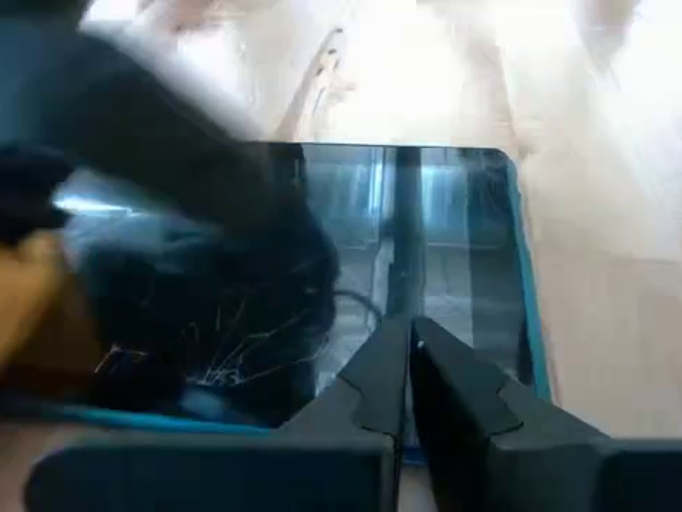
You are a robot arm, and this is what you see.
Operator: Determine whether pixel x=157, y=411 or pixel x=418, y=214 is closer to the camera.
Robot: Pixel x=157, y=411.
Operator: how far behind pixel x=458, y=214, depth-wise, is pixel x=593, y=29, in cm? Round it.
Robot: 8 cm.
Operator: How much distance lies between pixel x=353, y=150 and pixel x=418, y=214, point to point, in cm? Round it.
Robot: 4 cm.
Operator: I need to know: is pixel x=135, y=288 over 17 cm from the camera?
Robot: No.
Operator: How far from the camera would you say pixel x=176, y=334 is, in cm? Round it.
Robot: 12 cm.
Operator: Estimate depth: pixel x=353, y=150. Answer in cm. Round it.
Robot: 18 cm.
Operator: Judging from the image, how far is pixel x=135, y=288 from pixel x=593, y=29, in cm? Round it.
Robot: 25 cm.
